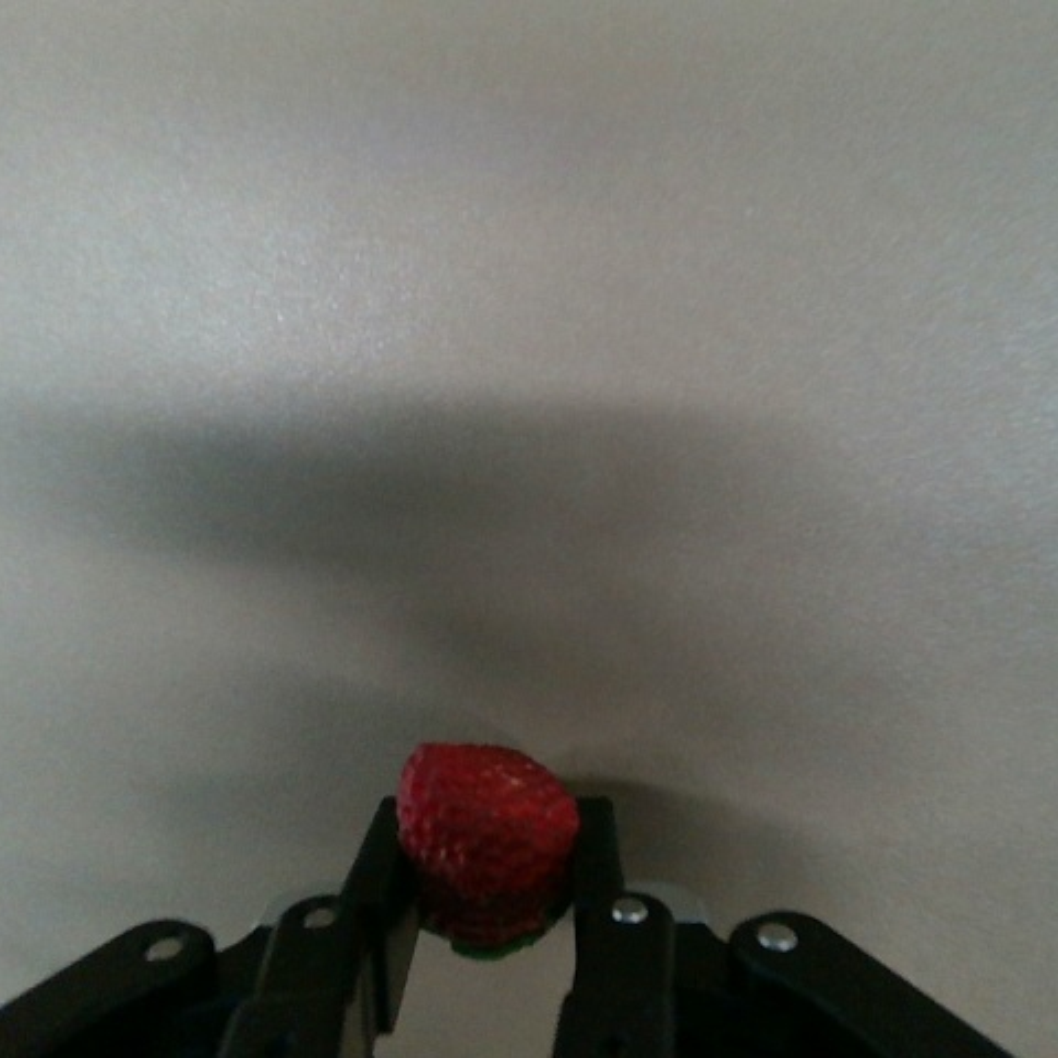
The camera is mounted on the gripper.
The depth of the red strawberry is 13.2 cm.
